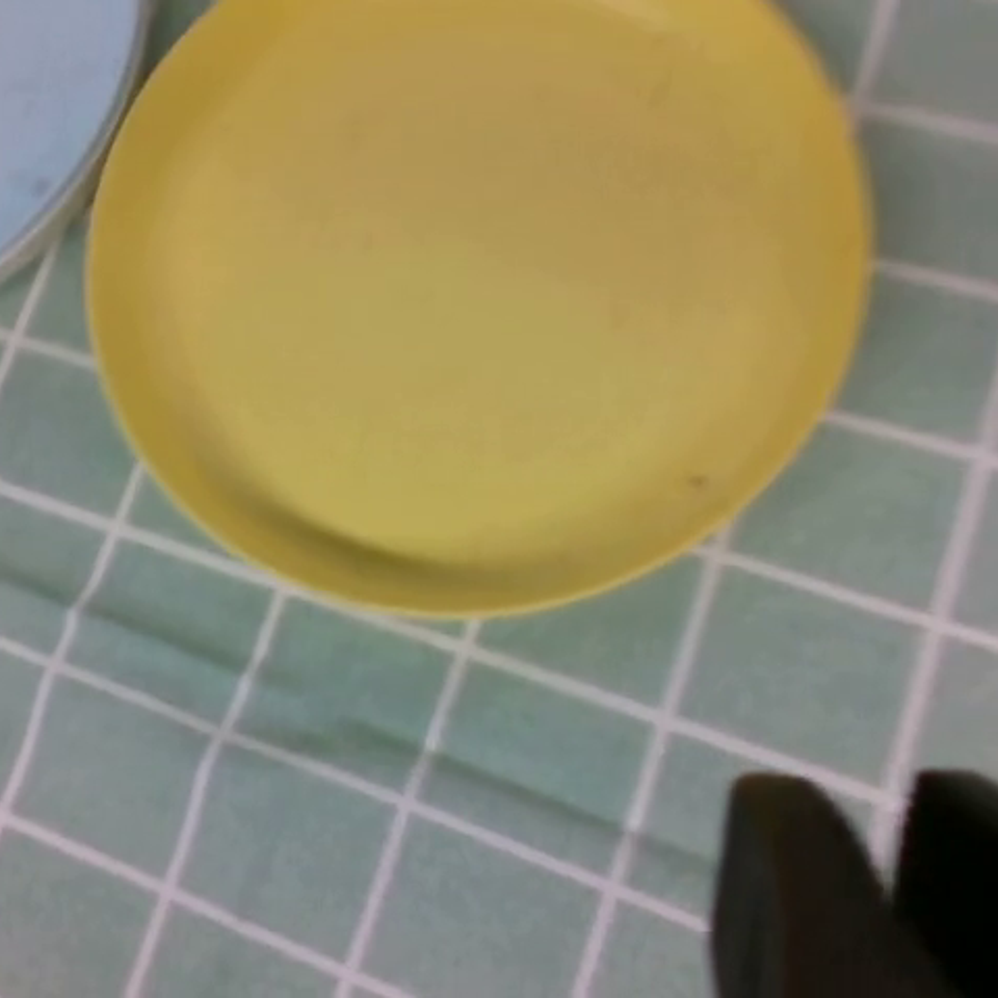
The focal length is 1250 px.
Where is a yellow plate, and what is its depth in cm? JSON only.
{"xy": [477, 292], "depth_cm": 32.6}
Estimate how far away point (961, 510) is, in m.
0.292
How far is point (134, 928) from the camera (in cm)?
31.1
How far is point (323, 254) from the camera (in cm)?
33.7
